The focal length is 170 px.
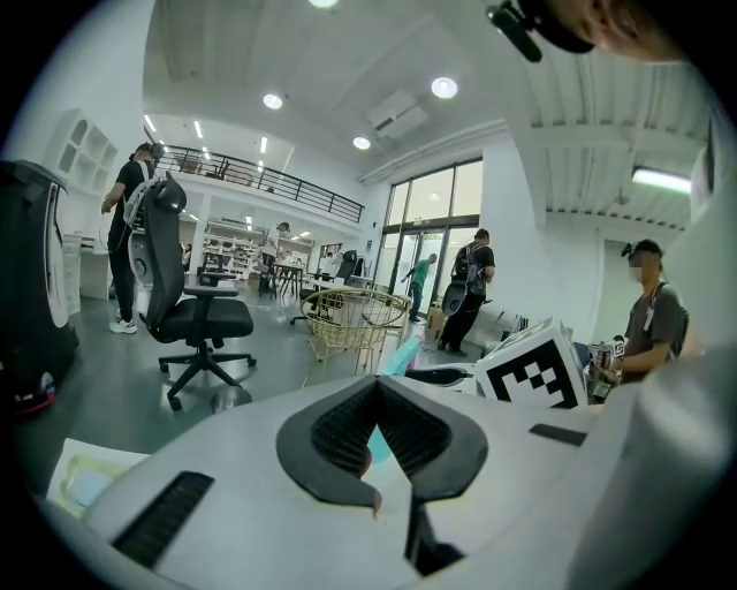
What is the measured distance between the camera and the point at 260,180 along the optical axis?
4.11 metres

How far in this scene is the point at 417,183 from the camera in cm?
467.8

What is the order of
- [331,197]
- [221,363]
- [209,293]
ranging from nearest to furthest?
[209,293]
[221,363]
[331,197]

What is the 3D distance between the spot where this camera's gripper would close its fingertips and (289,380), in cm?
120.2

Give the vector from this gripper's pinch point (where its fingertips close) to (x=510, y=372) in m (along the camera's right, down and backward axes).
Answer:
(0.091, 0.003, 0.013)

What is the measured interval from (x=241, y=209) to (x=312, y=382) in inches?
225.66

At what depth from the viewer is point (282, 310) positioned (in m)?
2.56

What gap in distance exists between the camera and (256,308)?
2379 millimetres

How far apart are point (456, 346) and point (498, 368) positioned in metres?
2.67

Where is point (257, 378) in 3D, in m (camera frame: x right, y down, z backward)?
(-0.741, 0.560, -0.951)

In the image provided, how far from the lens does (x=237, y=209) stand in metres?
4.27

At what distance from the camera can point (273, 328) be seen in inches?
70.90

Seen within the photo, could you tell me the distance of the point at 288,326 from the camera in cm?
198.4

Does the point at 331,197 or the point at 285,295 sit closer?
the point at 285,295

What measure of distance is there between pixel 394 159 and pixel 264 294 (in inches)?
199.51

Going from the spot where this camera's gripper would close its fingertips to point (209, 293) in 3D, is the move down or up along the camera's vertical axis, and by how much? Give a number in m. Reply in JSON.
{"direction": "up", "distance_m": 0.053}

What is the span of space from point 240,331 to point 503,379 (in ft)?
3.22

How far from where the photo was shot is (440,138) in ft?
10.68

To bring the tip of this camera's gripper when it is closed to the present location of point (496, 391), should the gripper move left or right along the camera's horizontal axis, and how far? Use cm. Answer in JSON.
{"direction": "right", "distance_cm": 8.4}

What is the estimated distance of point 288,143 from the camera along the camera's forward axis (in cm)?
423.0

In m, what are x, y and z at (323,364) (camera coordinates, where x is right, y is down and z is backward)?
(-0.390, 0.587, -1.334)

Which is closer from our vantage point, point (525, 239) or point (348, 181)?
point (525, 239)

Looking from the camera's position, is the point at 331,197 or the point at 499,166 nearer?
the point at 499,166

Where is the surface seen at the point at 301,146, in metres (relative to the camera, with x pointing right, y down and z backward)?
(-2.277, -4.801, -4.460)

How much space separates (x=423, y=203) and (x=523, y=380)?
5.28 metres

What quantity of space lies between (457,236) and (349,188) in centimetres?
432.5

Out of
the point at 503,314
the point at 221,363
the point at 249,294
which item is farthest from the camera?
the point at 249,294
